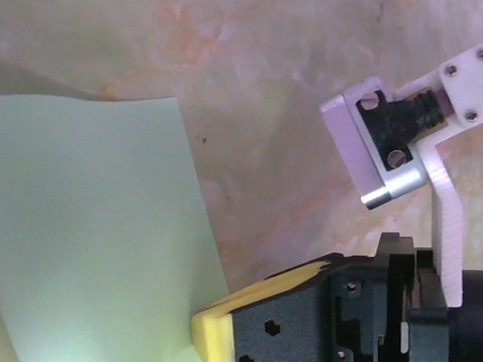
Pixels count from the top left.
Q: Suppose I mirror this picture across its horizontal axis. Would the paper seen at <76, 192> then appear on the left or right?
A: Left.
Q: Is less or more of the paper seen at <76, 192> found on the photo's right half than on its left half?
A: Less.
